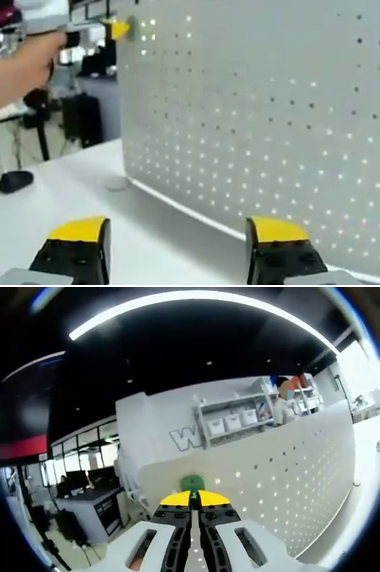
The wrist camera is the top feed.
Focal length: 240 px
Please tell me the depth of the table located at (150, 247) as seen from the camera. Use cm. 35.5 centimetres
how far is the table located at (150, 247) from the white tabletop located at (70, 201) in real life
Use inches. 8.1 inches
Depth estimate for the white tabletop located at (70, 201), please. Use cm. 44.5 centimetres
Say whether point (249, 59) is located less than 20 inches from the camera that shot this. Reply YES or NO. YES
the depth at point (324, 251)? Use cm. 28.4 centimetres
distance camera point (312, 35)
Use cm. 22.3 centimetres
